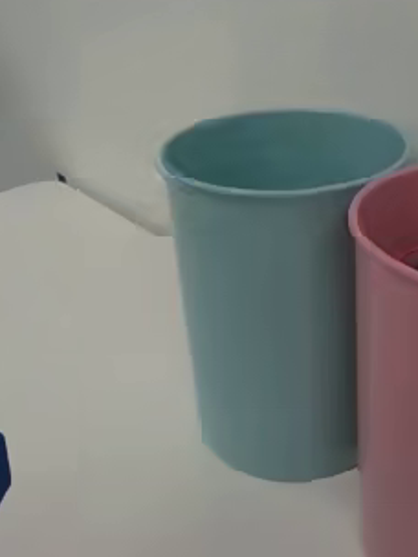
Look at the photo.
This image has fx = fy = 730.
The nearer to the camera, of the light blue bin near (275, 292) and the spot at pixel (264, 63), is the light blue bin near (275, 292).
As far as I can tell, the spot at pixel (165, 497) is 50.7 cm from the camera.
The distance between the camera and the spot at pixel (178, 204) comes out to 43.9 cm.
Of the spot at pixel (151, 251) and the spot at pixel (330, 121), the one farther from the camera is the spot at pixel (151, 251).
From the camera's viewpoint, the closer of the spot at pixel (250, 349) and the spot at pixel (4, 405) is the spot at pixel (250, 349).
